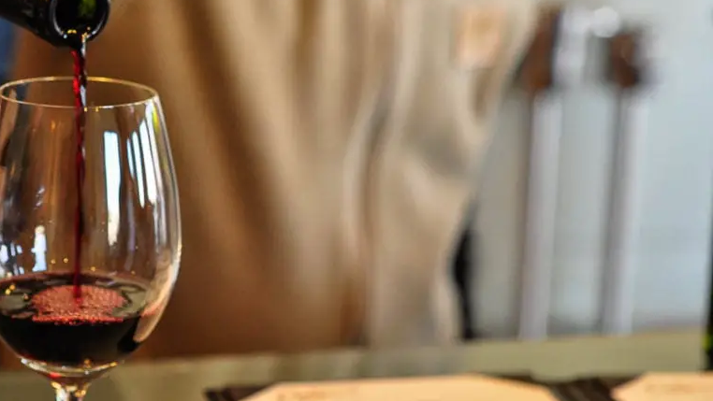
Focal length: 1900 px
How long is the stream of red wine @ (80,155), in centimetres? 10.3 centimetres or so.
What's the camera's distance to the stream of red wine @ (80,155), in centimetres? Estimated at 73.8 centimetres.
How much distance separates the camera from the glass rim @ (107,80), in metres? Looks like 0.782 metres.
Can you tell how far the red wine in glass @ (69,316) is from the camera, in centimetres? Its depth is about 74.7 centimetres.
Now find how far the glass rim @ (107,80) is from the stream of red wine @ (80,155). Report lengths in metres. Around 0.056 metres.
